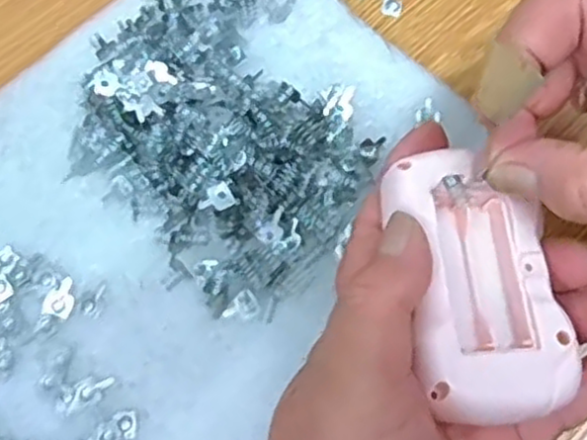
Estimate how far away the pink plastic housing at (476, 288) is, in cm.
23.2
